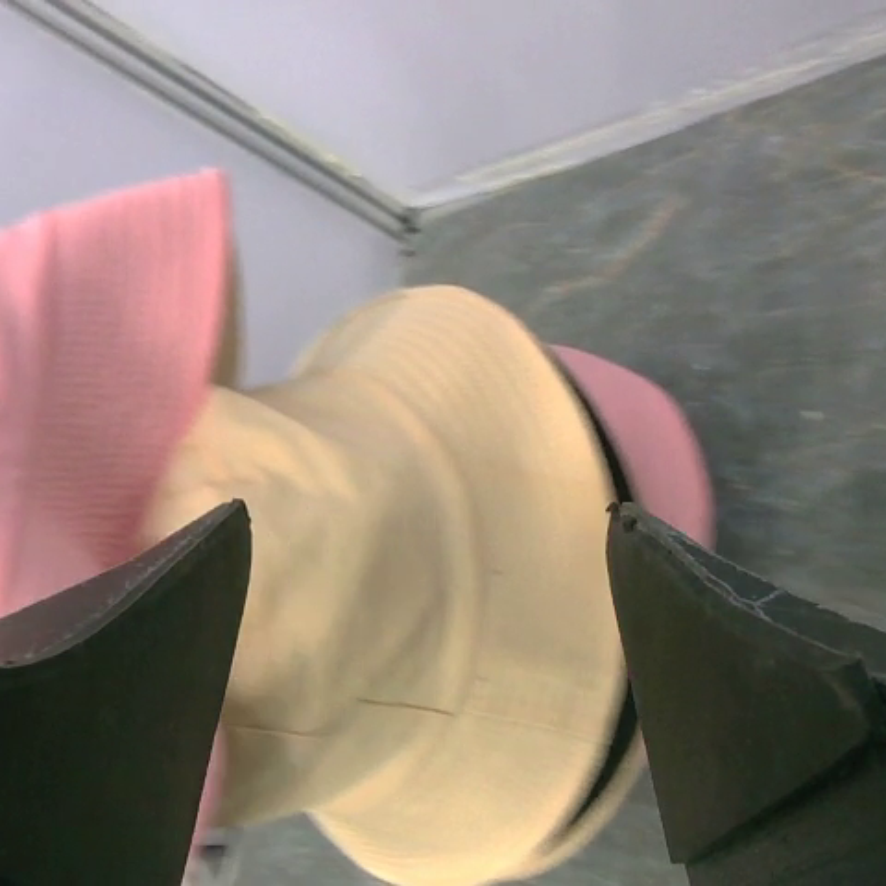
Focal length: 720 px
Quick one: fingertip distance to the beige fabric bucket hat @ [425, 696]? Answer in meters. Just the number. 0.11
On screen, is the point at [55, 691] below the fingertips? yes
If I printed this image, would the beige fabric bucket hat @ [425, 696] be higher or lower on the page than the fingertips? lower
